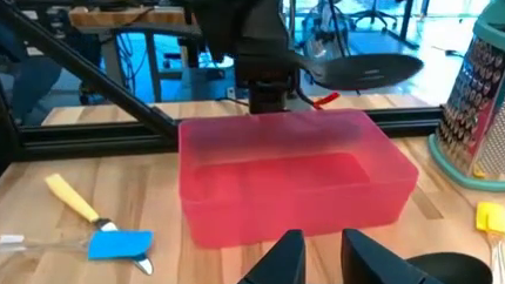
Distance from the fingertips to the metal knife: 44.7 centimetres.
